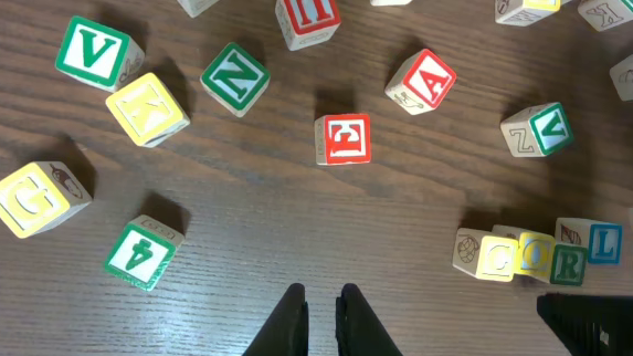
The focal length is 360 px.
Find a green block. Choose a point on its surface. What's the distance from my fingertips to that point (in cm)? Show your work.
Where the fingertips would meet: pixel (316, 304), depth ≈ 9.5 cm
Green block: pixel (568, 253), depth ≈ 25.8 cm
Forward = object depth − fingertip depth = 25.8 − 9.5 = 16.3 cm
Right of the fingertips ≈ 18.1 cm
Down from the fingertips ≈ 2.2 cm
Straight-line distance = √(forward² + right² + down²) = √(16.3² + 18.1² + 2.2²) = 24.5 cm
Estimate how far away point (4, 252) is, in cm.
21.0
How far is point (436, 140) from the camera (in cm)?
26.6
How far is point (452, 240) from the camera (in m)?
0.272
